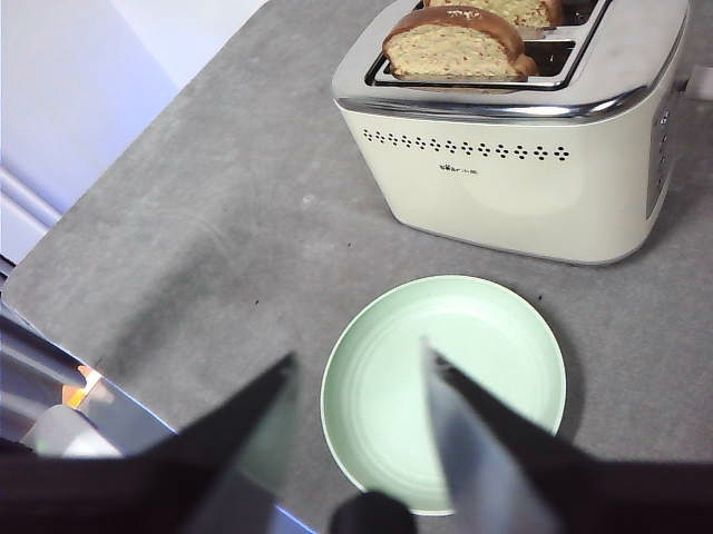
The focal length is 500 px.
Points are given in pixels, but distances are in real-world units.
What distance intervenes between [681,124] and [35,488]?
58.0 cm

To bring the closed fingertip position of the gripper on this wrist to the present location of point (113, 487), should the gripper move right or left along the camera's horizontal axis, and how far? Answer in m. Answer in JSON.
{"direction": "left", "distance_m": 0.027}

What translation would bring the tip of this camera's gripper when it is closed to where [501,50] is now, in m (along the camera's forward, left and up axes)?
(0.199, -0.090, 0.168)

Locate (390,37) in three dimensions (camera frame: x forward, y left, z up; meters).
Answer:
(0.367, -0.018, 0.166)

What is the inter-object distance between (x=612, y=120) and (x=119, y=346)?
562mm

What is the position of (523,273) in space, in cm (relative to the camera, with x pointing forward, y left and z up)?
(46.3, -14.5, -0.7)

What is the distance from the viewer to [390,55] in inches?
14.97

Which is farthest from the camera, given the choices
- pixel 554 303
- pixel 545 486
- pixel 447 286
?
pixel 447 286

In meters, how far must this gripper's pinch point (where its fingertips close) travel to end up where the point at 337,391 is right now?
0.32

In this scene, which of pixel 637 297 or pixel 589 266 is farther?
pixel 589 266

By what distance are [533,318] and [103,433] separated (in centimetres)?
45.9

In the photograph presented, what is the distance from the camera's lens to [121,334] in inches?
24.04

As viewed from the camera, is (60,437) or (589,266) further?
(60,437)

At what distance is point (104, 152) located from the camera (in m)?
1.38

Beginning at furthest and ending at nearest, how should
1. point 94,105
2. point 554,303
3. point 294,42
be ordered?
point 94,105 → point 294,42 → point 554,303

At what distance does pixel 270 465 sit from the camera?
100 millimetres

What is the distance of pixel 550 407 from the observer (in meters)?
0.37

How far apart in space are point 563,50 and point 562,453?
32.6 cm

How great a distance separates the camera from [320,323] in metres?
0.51

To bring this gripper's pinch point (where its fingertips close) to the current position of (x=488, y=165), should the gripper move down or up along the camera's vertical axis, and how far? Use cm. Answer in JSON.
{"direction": "up", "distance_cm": 10.0}

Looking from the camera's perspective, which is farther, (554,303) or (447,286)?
(447,286)

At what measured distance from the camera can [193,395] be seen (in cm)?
51.9

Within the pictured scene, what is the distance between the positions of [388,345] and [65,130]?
1230 mm

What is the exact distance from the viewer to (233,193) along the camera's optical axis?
698mm

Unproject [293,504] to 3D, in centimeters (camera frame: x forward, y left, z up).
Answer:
(41.8, 6.0, -19.9)

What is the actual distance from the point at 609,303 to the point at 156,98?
134.6 centimetres

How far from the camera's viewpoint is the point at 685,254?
417 mm
